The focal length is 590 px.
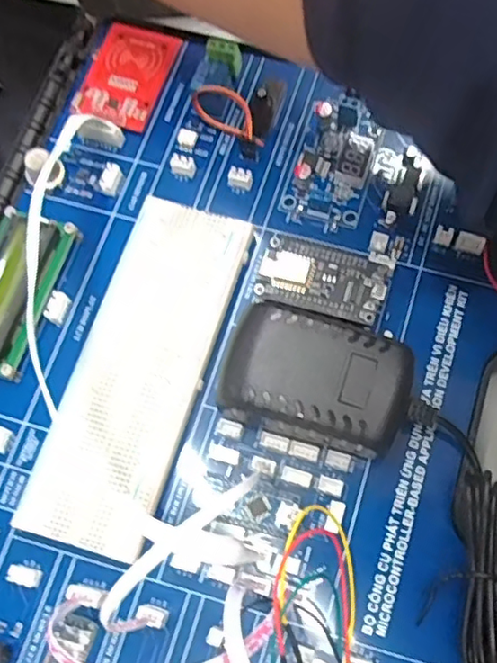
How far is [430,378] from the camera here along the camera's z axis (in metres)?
0.268

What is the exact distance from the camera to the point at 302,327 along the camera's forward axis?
246 mm

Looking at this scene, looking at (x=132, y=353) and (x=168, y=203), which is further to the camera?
(x=168, y=203)

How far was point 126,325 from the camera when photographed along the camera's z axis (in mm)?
280

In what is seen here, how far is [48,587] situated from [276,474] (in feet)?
0.358

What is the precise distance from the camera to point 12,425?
278 millimetres

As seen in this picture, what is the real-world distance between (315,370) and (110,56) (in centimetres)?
21.8

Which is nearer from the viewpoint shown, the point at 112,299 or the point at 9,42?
the point at 112,299

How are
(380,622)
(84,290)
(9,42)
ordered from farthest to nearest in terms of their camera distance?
1. (9,42)
2. (84,290)
3. (380,622)

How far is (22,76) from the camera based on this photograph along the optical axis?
374 mm

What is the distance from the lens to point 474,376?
10.48 inches

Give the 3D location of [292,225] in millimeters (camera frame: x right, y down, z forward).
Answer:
(23, -52, 304)

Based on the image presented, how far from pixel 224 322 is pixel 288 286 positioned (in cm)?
3.5

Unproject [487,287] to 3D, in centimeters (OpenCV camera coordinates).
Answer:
(11.6, -2.1, 28.0)

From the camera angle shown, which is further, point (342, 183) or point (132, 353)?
point (342, 183)

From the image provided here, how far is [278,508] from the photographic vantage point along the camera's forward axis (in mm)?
241

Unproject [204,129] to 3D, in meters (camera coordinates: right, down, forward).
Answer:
(-0.022, -0.104, 0.328)

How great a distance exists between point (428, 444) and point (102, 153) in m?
0.222

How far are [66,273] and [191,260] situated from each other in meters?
0.064

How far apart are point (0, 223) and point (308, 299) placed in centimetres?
15.8

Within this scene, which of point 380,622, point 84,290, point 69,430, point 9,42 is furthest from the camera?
point 9,42

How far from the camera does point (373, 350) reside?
24.0cm

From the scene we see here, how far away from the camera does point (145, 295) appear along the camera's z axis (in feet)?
0.932
